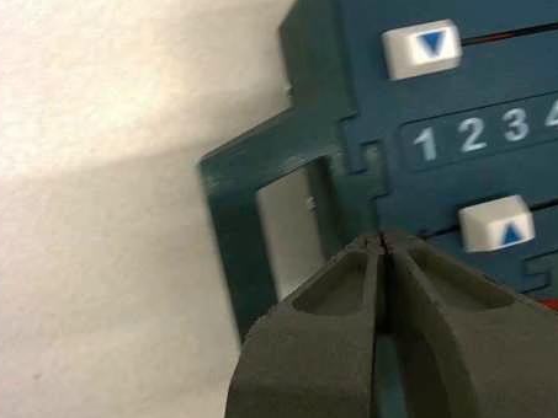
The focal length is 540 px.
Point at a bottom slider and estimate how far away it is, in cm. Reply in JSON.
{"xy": [498, 224], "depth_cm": 15.5}
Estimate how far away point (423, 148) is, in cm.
16.2
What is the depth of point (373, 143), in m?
0.159
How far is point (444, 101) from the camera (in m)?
0.162
